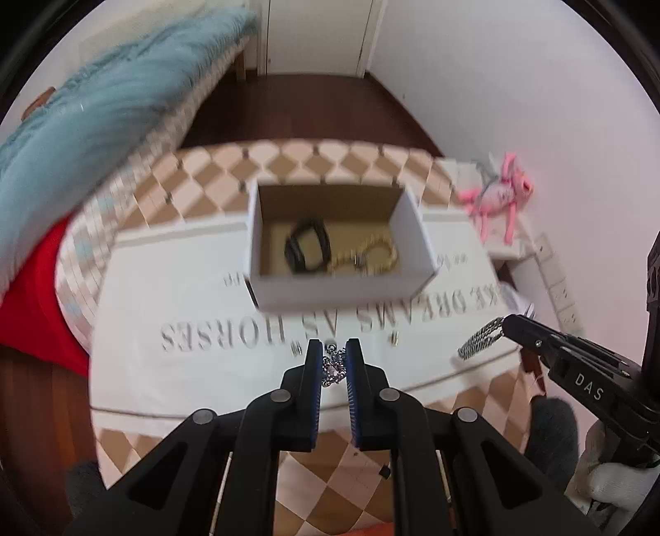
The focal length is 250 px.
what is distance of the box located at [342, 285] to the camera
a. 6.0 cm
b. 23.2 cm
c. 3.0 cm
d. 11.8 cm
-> b.
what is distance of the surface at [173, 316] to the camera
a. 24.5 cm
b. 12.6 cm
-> a.
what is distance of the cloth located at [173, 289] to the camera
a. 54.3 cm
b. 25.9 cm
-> b.
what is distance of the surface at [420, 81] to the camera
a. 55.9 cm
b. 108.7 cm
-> b.
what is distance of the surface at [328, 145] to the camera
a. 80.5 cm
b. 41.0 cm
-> b.
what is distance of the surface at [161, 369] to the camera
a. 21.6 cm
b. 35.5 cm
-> a.
